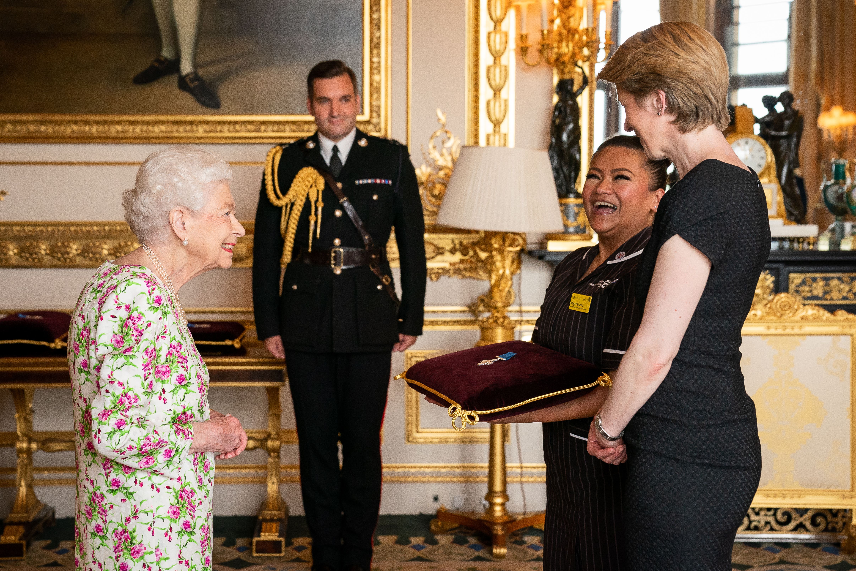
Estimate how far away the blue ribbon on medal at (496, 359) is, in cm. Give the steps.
Opposite edges: (478, 365), (516, 353)
True size ~ 9.2 cm
Size in pixels = sqrt((516 - 478)**2 + (365 - 353)**2) = 40 px
Focal length ~ 740 px
Depth = focal length * true size / size in pixels = 740 * 9.2 / 40 = 170.2 cm
